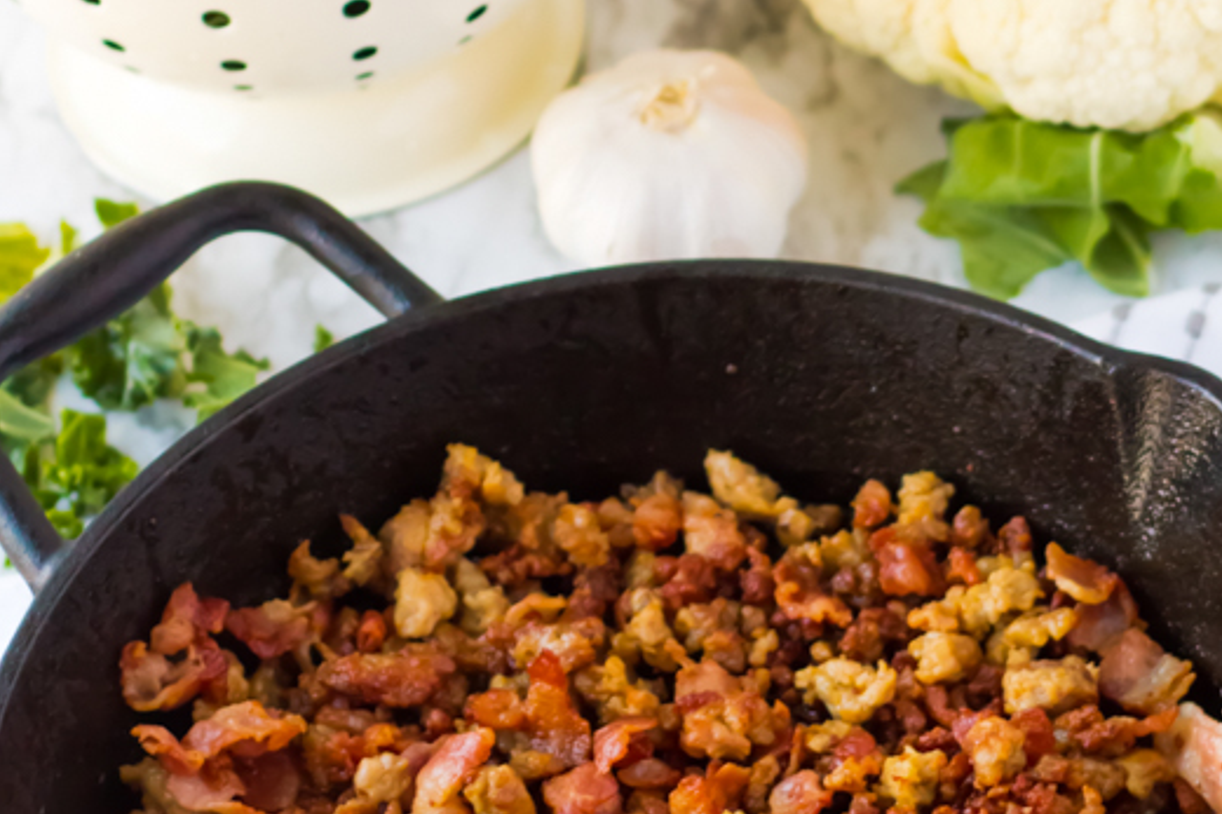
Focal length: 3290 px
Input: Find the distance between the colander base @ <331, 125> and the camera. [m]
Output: 0.767
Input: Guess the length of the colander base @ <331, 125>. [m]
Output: 0.117
